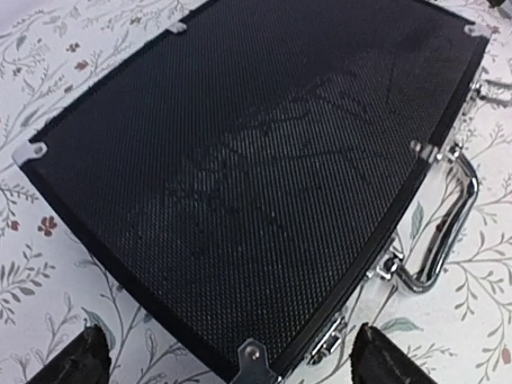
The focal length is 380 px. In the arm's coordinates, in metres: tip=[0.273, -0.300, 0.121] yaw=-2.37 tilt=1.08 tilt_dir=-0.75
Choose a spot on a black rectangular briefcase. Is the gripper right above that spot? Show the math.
Black rectangular briefcase: at (239, 171)
Where the gripper would land: (245, 365)
Gap right in the image ~ -0.001 m
Gap up in the image ~ 0.093 m
Image right, in the arm's axes = (cos(yaw), sin(yaw)) = (cos(-2.37), sin(-2.37)) = (-0.717, -0.697)
Image up, in the arm's axes = (-sin(yaw), cos(yaw)) = (0.697, -0.717)
Move = gap right * image right + gap up * image up = -0.001 * (-0.717, -0.697) + 0.093 * (0.697, -0.717) = (0.066, -0.066) m
Target = tip + move = (0.273, -0.300) + (0.066, -0.066) = (0.339, -0.366) m
Distance to move = sqrt(0.066**2 + (-0.066)**2) = 0.093 m
Lined up (within 0.02 m)? 0.093 >= 0.02, so no
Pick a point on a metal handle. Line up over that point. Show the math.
Metal handle: at (419, 283)
Where the gripper would land: (245, 365)
Gap right in the image ~ 0.101 m
Gap up in the image ~ 0.044 m
Image right, in the arm's axes = (cos(yaw), sin(yaw)) = (cos(-2.37), sin(-2.37)) = (-0.717, -0.697)
Image up, in the arm's axes = (-sin(yaw), cos(yaw)) = (0.697, -0.717)
Move = gap right * image right + gap up * image up = 0.101 * (-0.717, -0.697) + 0.044 * (0.697, -0.717) = (-0.042, -0.102) m
Target = tip + move = (0.273, -0.300) + (-0.042, -0.102) = (0.231, -0.402) m
Distance to move = sqrt((-0.042)**2 + (-0.102)**2) = 0.110 m
Lined up before moving (within 0.02 m)? 0.110 >= 0.02, so no
